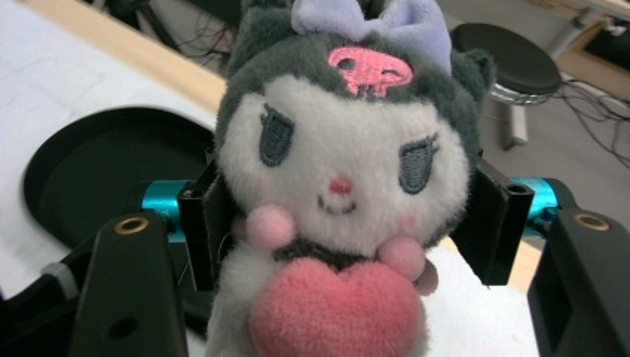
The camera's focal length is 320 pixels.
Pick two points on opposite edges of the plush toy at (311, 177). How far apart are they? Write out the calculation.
True span: about 6.1 cm
Edges: (221, 174), (468, 184)
Apparent span = sqrt((468 - 221)^2 + (184 - 174)^2) = 247 px
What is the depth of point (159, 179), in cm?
31.1
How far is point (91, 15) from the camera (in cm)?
44.5
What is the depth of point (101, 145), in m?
0.319
